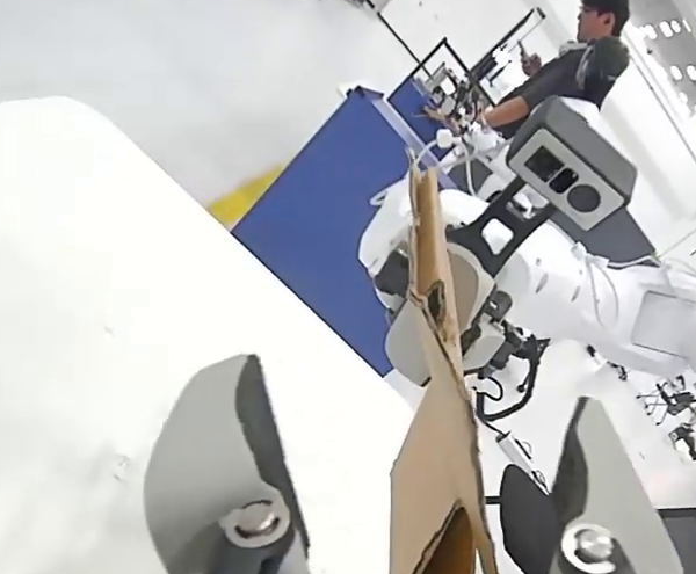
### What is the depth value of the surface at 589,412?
11 centimetres, roughly.

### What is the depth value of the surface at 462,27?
706 centimetres, roughly.

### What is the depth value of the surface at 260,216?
170 centimetres, roughly.

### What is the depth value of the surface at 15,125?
62 centimetres, roughly.

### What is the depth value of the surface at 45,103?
68 centimetres, roughly.

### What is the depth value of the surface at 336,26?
660 centimetres, roughly.

